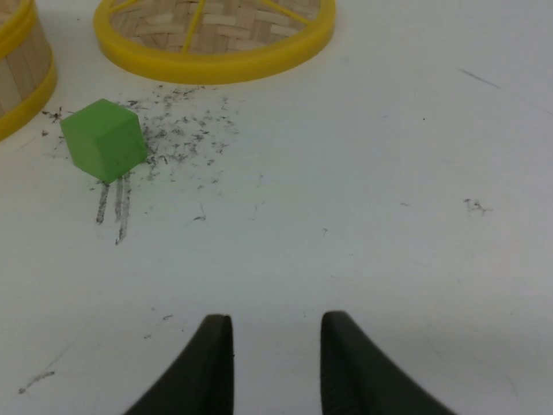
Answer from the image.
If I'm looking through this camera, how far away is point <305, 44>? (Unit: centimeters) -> Its depth is about 43.7 centimeters.
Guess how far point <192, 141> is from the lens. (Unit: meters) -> The camera is 0.363 meters from point <192, 141>.
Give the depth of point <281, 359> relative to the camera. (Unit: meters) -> 0.239 meters from the camera.
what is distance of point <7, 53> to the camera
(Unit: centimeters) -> Somewhere near 34.9 centimeters.
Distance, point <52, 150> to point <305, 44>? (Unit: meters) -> Estimated: 0.218 meters.
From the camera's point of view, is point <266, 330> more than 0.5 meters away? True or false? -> False
